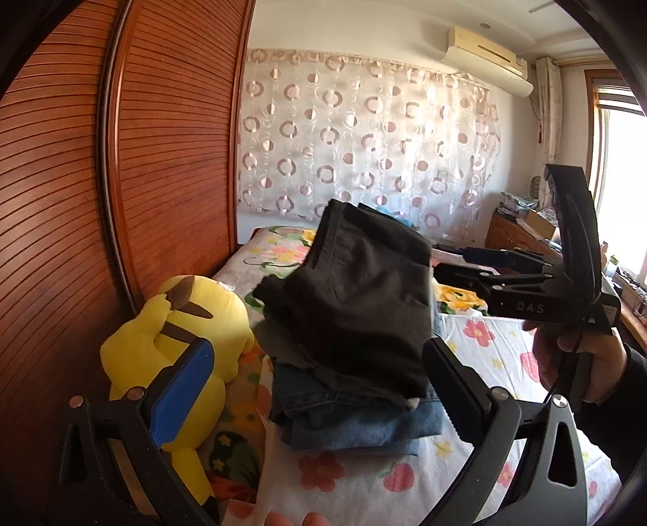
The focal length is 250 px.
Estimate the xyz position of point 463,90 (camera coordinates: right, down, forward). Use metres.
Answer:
(1.164, -1.446, 1.336)

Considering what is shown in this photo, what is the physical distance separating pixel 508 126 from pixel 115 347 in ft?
8.614

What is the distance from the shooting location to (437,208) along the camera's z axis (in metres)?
1.852

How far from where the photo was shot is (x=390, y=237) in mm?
283

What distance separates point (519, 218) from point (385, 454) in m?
2.128

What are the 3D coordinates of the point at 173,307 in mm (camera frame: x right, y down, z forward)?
(-263, 63, 406)

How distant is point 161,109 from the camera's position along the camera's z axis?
0.445m

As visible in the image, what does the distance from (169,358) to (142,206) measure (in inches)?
15.20

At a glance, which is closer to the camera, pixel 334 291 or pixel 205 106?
pixel 334 291

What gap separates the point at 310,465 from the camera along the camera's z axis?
0.592 feet

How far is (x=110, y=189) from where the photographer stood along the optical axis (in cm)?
37.1

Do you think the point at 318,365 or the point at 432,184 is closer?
the point at 318,365

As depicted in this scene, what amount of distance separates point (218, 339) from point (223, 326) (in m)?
0.028

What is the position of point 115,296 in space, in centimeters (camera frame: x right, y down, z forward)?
(-48.0, 5.5, 45.5)

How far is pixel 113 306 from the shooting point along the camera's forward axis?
1.484ft

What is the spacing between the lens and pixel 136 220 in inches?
19.07

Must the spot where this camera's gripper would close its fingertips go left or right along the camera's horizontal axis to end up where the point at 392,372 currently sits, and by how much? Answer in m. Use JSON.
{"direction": "right", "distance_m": 0.051}

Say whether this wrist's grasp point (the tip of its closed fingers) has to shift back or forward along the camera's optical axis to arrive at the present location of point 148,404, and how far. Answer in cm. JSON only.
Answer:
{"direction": "back", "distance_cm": 7.3}

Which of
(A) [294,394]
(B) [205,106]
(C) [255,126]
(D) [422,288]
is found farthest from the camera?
(C) [255,126]

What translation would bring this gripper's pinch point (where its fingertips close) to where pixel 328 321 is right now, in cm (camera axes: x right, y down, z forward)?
(0.8, -0.5, 2.3)

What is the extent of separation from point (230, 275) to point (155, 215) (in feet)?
1.128

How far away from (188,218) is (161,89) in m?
0.432

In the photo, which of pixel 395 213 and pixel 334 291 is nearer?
pixel 334 291

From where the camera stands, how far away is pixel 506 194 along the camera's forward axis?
162.0 centimetres

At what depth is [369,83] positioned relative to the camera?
4.774 feet

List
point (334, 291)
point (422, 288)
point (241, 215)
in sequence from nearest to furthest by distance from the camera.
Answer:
point (334, 291) → point (422, 288) → point (241, 215)

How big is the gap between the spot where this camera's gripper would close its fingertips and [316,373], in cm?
5.6
